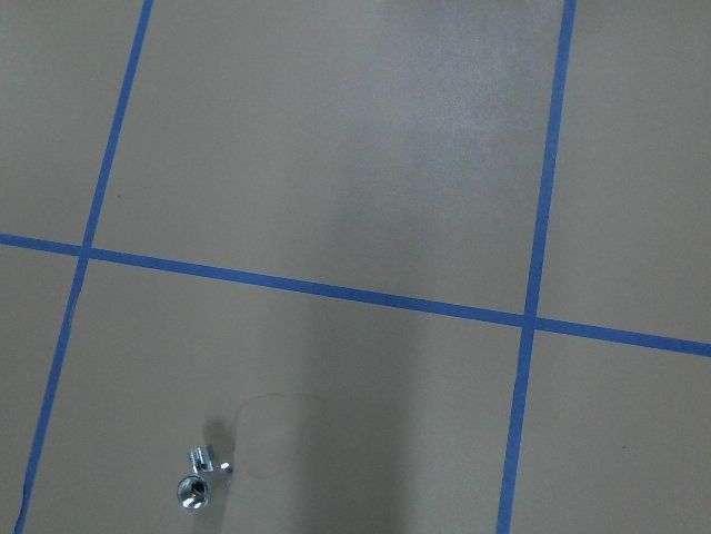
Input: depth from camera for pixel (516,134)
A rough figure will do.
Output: about 44 centimetres
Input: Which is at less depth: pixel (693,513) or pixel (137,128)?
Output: pixel (693,513)
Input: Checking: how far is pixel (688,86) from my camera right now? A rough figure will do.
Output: about 43 centimetres
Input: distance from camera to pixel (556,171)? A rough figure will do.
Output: about 43 centimetres
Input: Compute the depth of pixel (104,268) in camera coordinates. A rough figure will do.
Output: about 47 centimetres
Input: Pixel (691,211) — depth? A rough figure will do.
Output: about 41 centimetres
